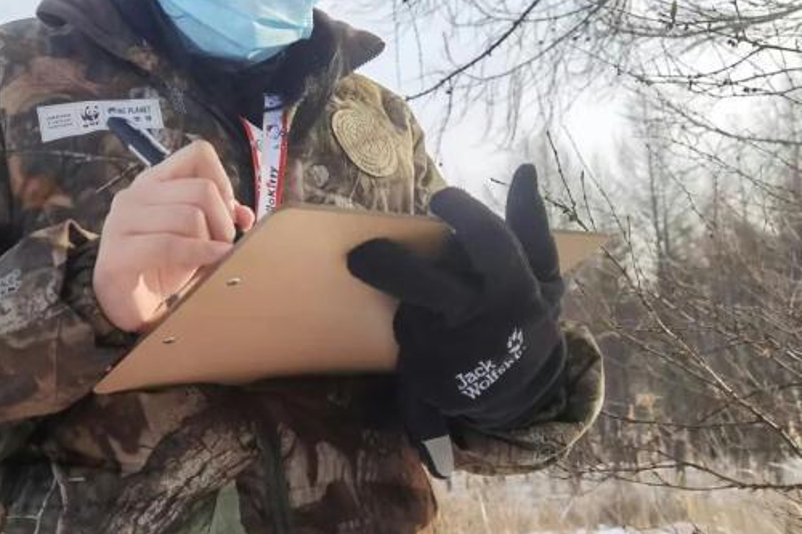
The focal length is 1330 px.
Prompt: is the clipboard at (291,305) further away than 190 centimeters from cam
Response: no

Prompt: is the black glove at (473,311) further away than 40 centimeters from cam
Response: yes

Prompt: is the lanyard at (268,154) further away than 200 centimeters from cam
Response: no

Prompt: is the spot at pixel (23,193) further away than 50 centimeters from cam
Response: yes

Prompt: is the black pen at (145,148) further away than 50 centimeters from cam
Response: yes

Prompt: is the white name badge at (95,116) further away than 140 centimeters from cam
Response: no

